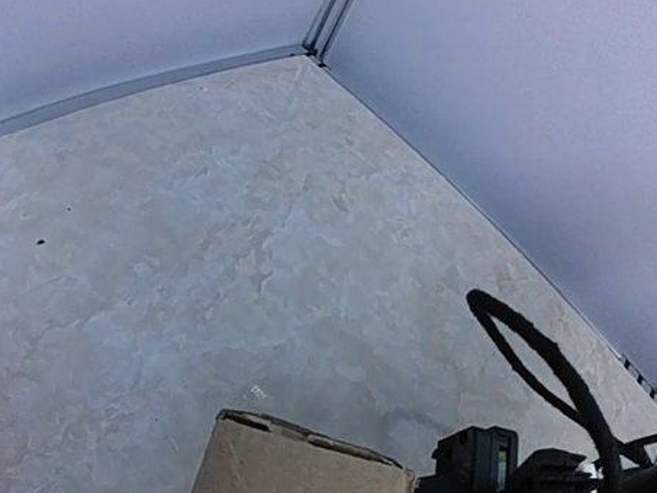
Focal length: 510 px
camera proximity the spot at pixel (569, 438) vs the spot at pixel (566, 238)	The spot at pixel (569, 438)
range to the spot at pixel (537, 173)	641 mm
depth reading for the spot at pixel (356, 55)	756 mm
distance from camera to the spot at pixel (470, 440)	227 mm
depth reading for the spot at pixel (637, 206)	562 mm
distance between the spot at pixel (566, 238) and the spot at pixel (621, 479)	577 mm
estimated 3D distance, the spot at pixel (470, 440) to the spot at pixel (537, 173)	502 mm
the spot at pixel (621, 479) observed depth	125 mm
